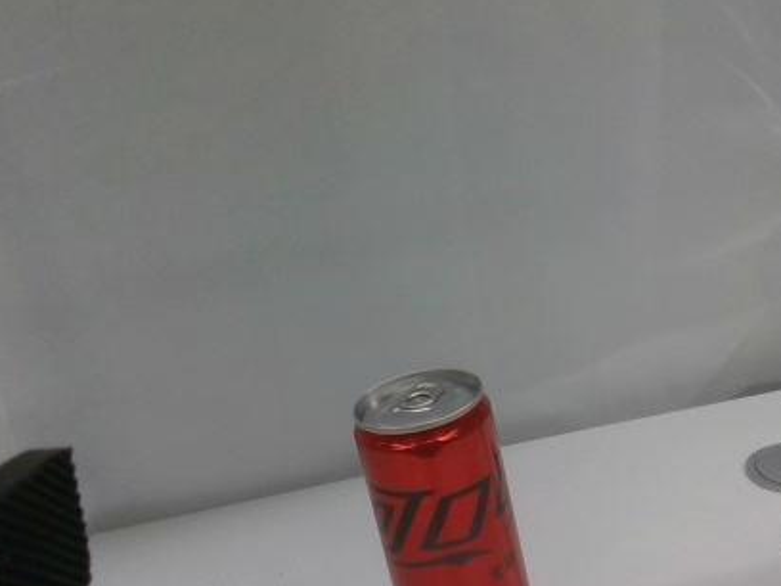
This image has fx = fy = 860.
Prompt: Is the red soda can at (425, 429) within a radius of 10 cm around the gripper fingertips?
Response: no

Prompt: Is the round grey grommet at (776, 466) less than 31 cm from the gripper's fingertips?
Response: no

